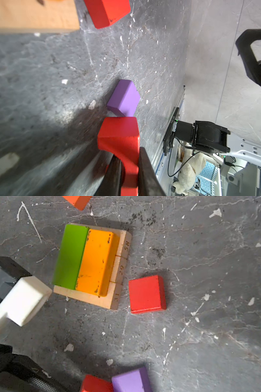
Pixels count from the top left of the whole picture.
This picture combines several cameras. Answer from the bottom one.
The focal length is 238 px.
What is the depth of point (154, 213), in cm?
24.2
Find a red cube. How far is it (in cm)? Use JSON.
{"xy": [146, 294], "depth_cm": 21.7}
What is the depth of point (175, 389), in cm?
21.1
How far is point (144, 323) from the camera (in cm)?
23.0
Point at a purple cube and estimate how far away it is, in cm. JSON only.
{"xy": [131, 388], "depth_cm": 21.1}
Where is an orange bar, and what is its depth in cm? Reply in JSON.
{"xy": [96, 266], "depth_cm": 22.5}
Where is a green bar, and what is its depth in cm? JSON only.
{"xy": [70, 255], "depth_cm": 23.7}
